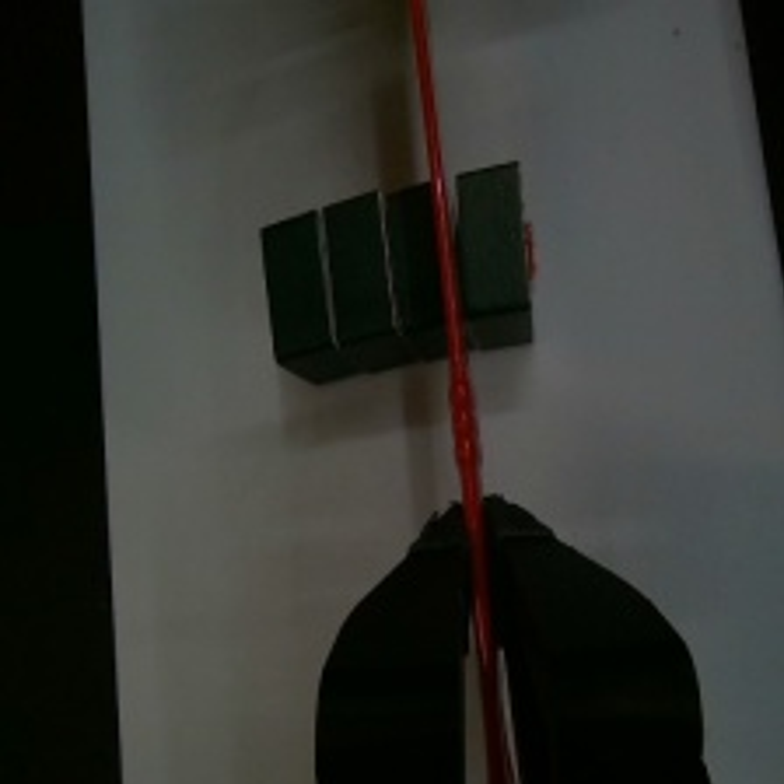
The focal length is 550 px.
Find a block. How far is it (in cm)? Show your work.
Pixel: (295, 260)
Edge pixels: (270, 308), (328, 295)
Span in the image = √((328 - 270)² + (308 - 295)²) = 59 px
Actual span ≈ 2.0 cm
Depth = focal length · actual span / span in the image = 550 · 2.0 / 59 = 18.6 cm
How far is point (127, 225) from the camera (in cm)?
24.3
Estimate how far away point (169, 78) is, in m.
0.25
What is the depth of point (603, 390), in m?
0.20
